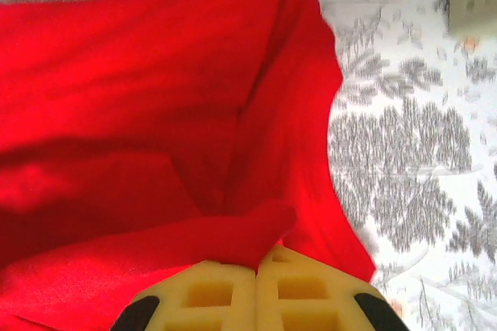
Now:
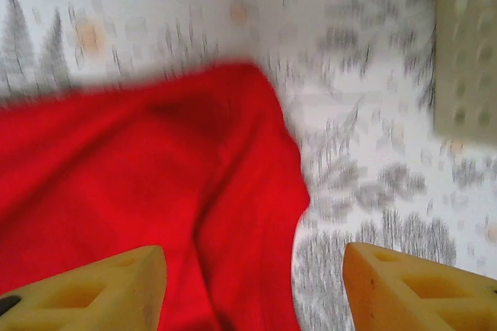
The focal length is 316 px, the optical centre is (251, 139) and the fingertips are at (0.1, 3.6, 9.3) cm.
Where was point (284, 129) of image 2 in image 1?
[321, 17]
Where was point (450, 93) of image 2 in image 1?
out of view
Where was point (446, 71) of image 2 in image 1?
out of view
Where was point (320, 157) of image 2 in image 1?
[349, 48]
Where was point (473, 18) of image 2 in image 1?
out of view
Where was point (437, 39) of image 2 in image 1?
out of view
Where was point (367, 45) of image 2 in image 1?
out of view
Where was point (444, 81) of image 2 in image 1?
out of view
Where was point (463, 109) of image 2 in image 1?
out of view
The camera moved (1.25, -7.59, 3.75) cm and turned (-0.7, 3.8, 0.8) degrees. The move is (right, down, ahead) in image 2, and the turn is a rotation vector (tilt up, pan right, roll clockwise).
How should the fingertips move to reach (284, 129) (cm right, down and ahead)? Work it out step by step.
Same point in image 1: (321, 17)
Lens distortion: small
Corrected for the turn = (321, 17) rotated by (0.7, -3.8, -0.8) degrees = (298, 13)
Disparity in y = 13 - 129 = -116 px
Pixels from centre = 13 - 139 = -126 px
Depth = (focal length * move down - pixels from centre * move ahead) / disparity = (316 * (-7.59) - (-126) * 3.75) / (-116) = (-2398.44 - (-472.5)) / (-116) = -1925.94 / (-116) = 16.6 cm
Right of the camera = (x - centre x) * depth / focal length = (284 - 251) * 16.6 / 316 = 1.7 cm
Down from the camera = (y - centre y) * depth / focal length = (129 - 139) * 16.6 / 316 = -0.5 cm
Offset = (right, down, depth) - fingertips = (1.7, -0.5, 16.6) - (0.1, 3.6, 9.3) = (1.6, -4.1, 7.3) cm
Between the fingers? no
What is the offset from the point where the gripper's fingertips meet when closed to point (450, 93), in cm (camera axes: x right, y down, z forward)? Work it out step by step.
Same point in image 1: out of view, so can't triangulate
Estimated depth: about 17.1 cm
Right of the camera = (x - centre x) * depth / focal length = (450 - 251) * 17.1 / 316 = 10.8 cm
Down from the camera = (y - centre y) * depth / focal length = (93 - 139) * 17.1 / 316 = -2.5 cm
Offset = (right, down, depth) - fingertips = (10.8, -2.5, 17.1) - (0.1, 3.6, 9.3) = (10.7, -6.1, 7.8) cm
Between the fingers? no
